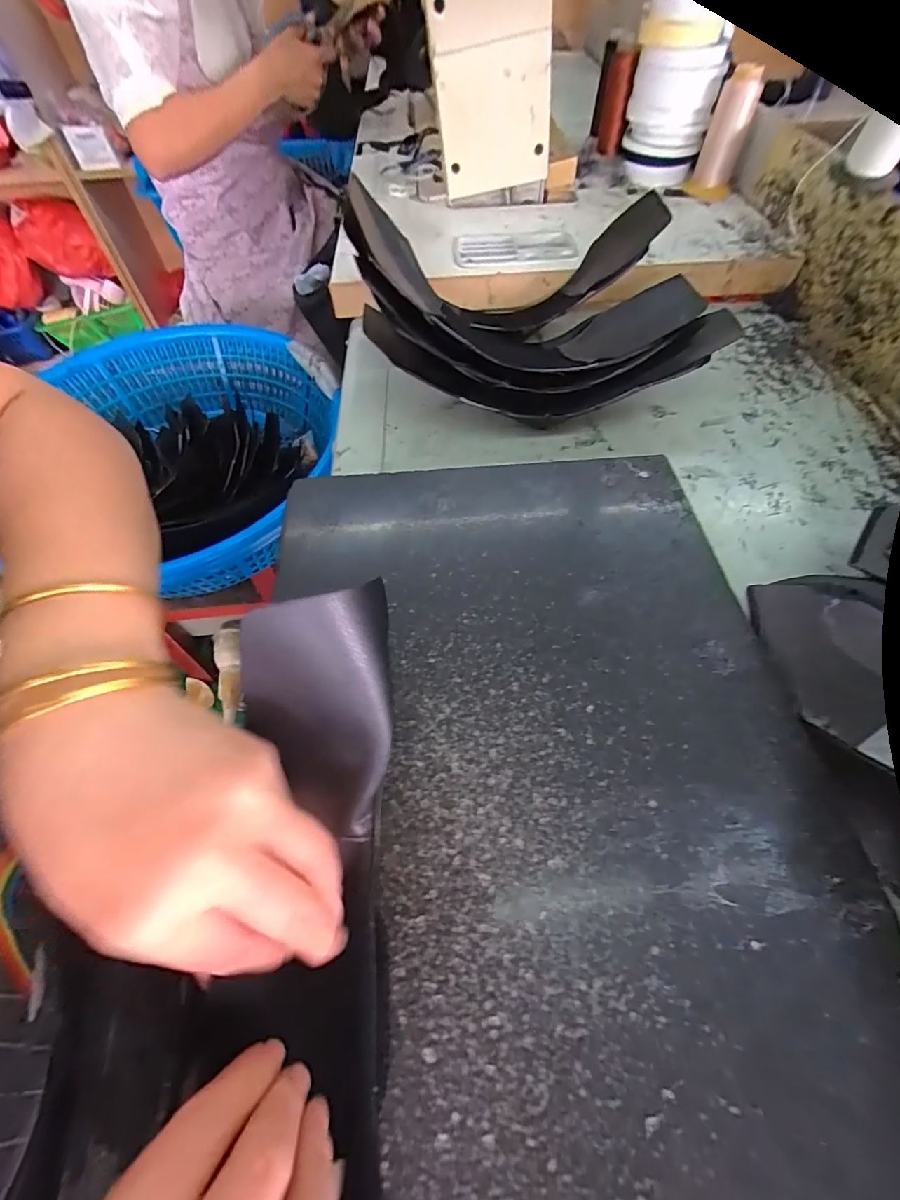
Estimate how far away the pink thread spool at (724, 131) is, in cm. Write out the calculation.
Edges: (752, 64), (703, 200)
True size ≈ 18.8 cm
Size in pixels = √((752 − 703)² + (200 − 64)²) = 145 px
Focal length ≈ 460 px
Distance from the camera = focal length × true size ÷ size in pixels = 460 × 18.8 ÷ 145 = 59.6 cm
